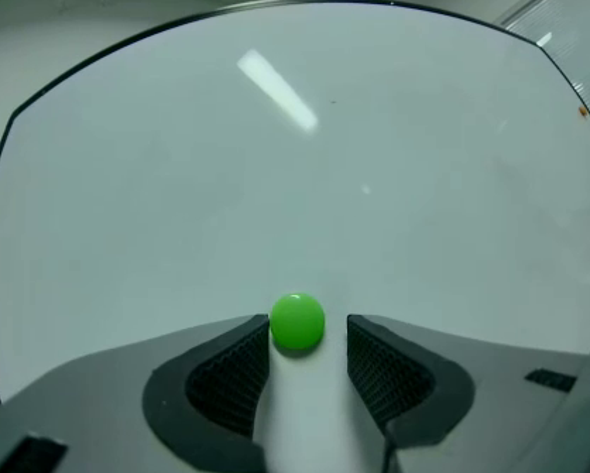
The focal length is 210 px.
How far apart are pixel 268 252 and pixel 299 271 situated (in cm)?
2.1

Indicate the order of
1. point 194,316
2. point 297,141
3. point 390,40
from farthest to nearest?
point 390,40 → point 297,141 → point 194,316

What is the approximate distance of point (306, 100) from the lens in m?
0.144

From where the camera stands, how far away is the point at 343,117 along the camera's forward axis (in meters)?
0.140

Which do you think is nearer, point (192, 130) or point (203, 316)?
point (203, 316)

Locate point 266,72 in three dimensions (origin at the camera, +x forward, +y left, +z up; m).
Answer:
(0.151, 0.027, 0.139)

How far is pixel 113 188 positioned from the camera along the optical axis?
0.423ft

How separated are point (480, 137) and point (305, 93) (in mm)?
162

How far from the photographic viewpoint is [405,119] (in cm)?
14.1

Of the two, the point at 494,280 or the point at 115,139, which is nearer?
the point at 494,280

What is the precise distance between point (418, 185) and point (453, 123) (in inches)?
3.32

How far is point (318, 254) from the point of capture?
0.120 m

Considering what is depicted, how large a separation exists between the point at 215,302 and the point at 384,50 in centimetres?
27.3

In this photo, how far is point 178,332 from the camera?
0.363ft

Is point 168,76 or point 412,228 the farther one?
point 168,76

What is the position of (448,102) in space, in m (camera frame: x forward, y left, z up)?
(0.147, -0.143, 0.123)

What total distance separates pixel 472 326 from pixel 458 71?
10.30 inches

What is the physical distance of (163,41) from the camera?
16.8cm

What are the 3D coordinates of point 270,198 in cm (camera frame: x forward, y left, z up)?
(12.7, 1.5, 2.3)

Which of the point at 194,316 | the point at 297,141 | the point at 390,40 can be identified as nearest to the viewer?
the point at 194,316

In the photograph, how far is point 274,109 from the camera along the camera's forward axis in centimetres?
14.2

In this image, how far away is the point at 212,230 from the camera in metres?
0.123

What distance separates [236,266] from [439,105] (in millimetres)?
213
